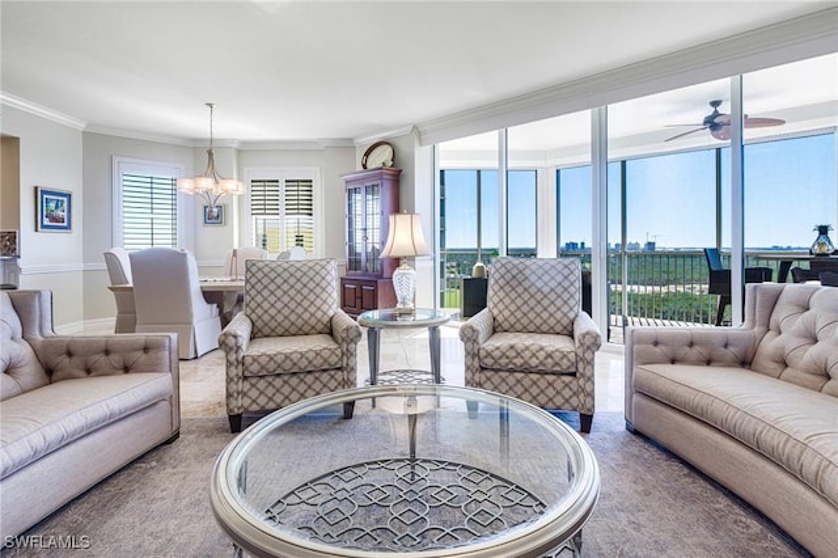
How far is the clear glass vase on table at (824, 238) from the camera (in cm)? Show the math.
Edges: (823, 224), (823, 255)
Physical size ≈ 24.2 cm
Apparent size = 255 - 224 = 31 px
Focal length ≈ 450 px
Distance = focal length · physical size / apparent size = 450 · 24.2 / 31 = 351.3 cm
